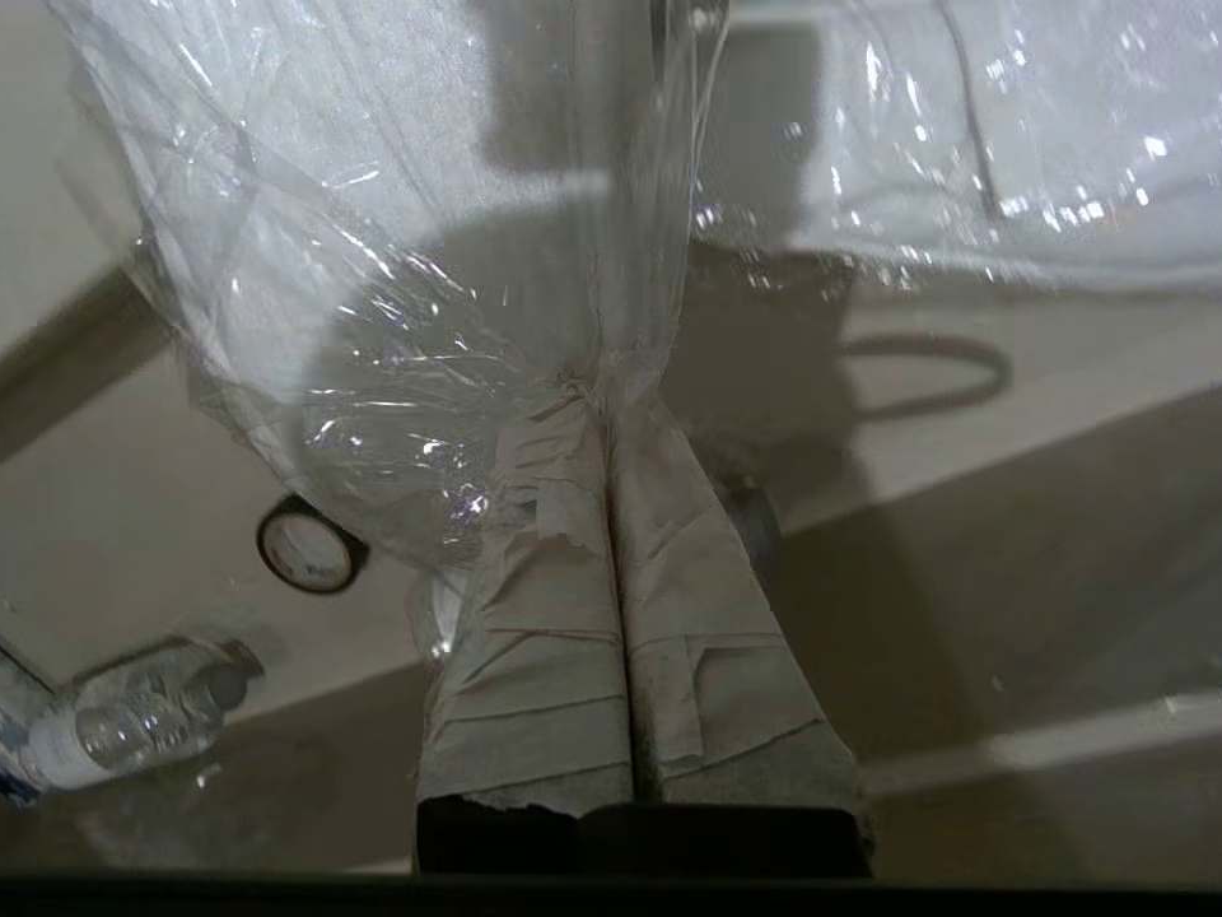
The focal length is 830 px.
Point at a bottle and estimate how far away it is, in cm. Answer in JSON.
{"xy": [138, 717], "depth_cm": 53.3}
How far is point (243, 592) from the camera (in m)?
0.523
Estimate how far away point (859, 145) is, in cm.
28.7
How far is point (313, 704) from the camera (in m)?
0.562
